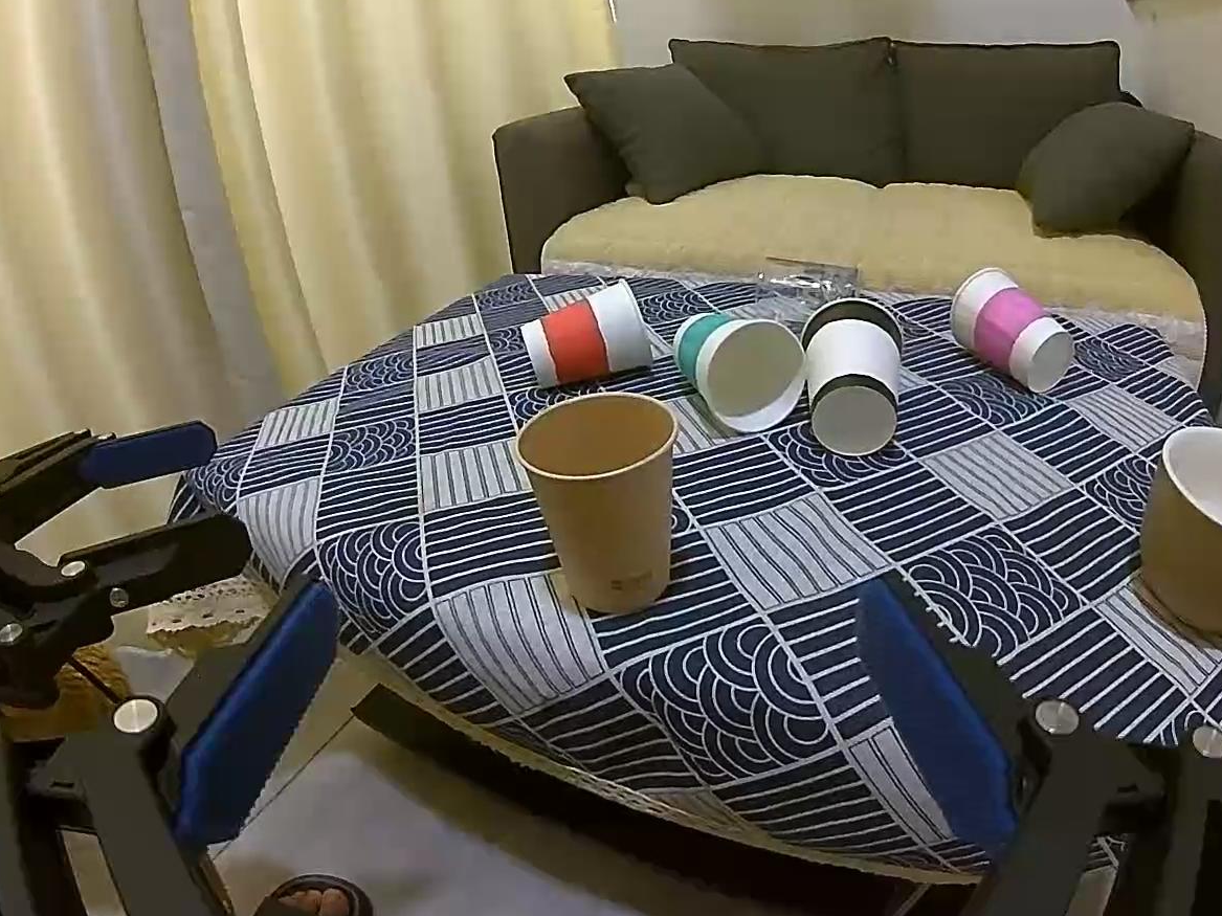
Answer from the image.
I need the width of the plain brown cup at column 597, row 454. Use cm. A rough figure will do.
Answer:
5 cm
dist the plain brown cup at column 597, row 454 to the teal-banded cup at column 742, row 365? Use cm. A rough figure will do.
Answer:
14 cm
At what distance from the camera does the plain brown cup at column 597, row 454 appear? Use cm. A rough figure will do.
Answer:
31 cm
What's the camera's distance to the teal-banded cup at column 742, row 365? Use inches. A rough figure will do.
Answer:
16 in
